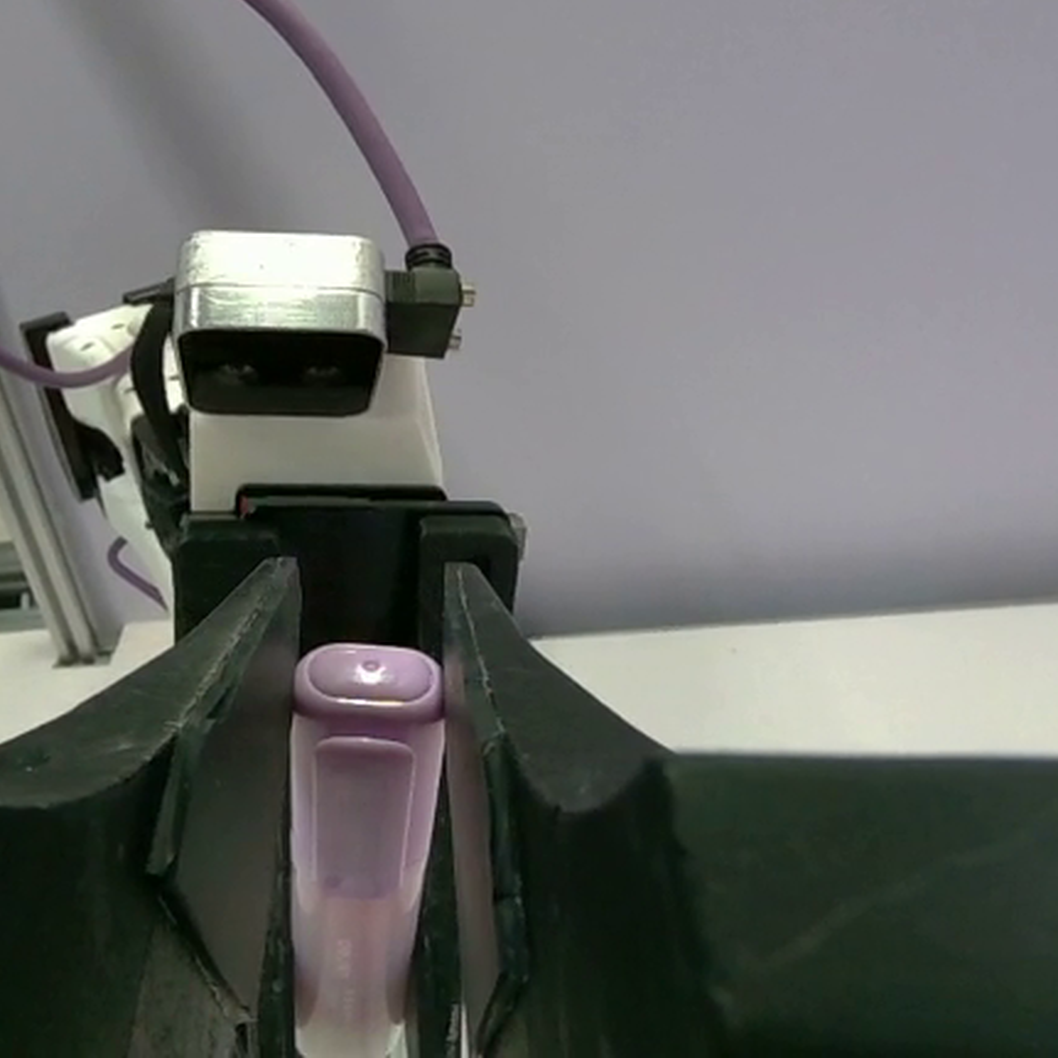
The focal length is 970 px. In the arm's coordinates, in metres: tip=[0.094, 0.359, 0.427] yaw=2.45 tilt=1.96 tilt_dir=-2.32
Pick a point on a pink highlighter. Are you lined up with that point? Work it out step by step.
Pink highlighter: pixel (366, 700)
Where the gripper would land if it went straight down: (429, 943)
Offset right in the picture: about 0.000 m
Offset up in the picture: about -0.018 m (as if seen from straight overhead; perspective puts the point's pixel above the landing spot)
Picture right, in the arm's axes = (cos(yaw), sin(yaw)) = (cos(2.45), sin(2.45)) = (-0.770, 0.638)
Picture up, in the arm's axes = (-sin(yaw), cos(yaw)) = (-0.638, -0.770)
Move = offset right * picture right + offset up * picture up = 0.000 * (-0.770, 0.638) + (-0.018) * (-0.638, -0.770) = (0.011, 0.014) m
Target = tip + move = (0.094, 0.359) + (0.011, 0.014) = (0.105, 0.373) m
Distance to move = sqrt(0.011^2 + 0.014^2) = 0.018 m
Lined up (within 0.02 m)? 0.018 < 0.02, so yes
